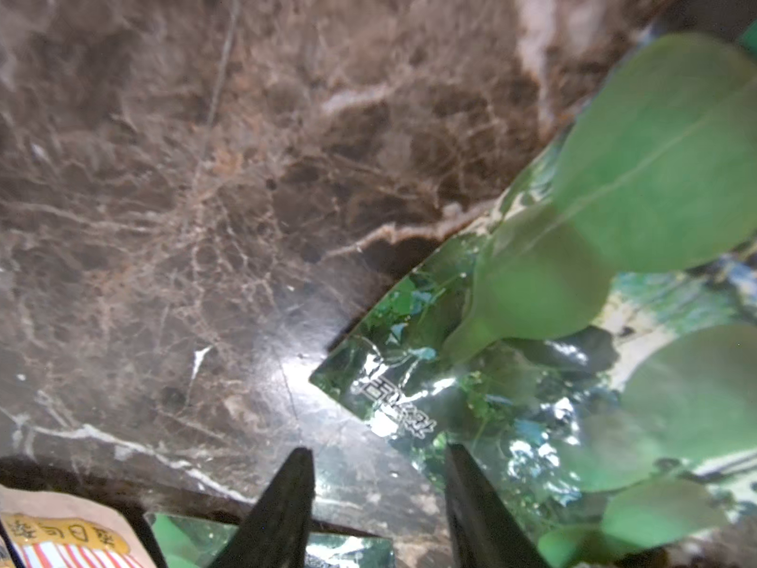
- What up/down adjustment of the end effector, in its own frame, centers it on the glossy green gourd-print seed packet at column 608, row 338?
- 3.8 cm up
- Tell me the sideways distance I'd have to cover to line up with the glossy green gourd-print seed packet at column 608, row 338.
- 6.0 cm to the right
- how far till the fingertips are even with the glossy green gourd-print seed packet at column 608, row 338
- around 0.6 cm
